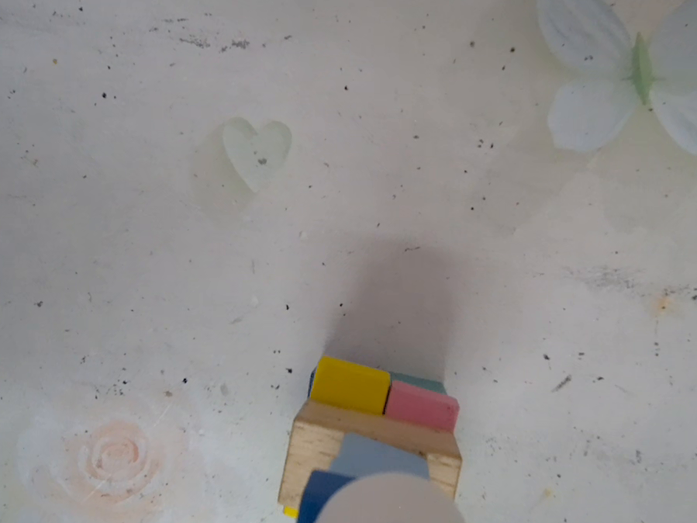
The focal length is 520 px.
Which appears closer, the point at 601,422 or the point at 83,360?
the point at 601,422

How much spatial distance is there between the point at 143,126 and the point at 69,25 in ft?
0.188

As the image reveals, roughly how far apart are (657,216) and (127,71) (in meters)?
0.264

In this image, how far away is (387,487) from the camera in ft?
0.308

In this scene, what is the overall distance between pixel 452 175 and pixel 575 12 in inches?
3.66

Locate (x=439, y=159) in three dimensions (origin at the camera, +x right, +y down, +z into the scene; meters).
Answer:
(0.045, -0.045, 0.249)

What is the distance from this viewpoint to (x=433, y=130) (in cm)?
25.0

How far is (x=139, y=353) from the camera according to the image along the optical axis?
0.861ft

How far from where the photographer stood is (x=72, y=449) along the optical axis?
0.872 feet

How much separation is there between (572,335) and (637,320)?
0.105ft

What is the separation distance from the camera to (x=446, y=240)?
0.249 metres

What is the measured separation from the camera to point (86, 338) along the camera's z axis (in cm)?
26.5

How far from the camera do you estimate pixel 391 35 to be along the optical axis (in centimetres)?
25.1

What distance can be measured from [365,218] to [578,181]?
0.104m

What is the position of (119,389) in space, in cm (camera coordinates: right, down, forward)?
(-11.1, 5.9, 26.4)

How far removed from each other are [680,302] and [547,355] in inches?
2.68

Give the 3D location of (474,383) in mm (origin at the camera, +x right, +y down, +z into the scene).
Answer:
(62, 56, 248)

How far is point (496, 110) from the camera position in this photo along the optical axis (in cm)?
24.7

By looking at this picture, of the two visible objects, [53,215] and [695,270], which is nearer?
[695,270]

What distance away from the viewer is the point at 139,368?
263 mm
